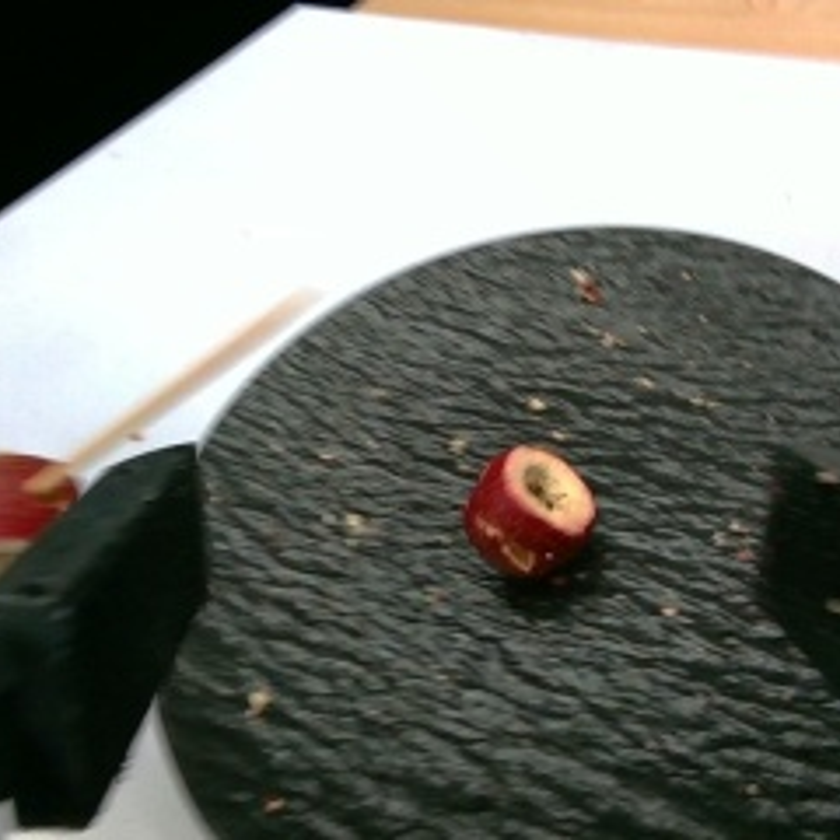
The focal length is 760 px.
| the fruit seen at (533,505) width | 0.031 m |
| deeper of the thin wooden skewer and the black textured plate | the thin wooden skewer |
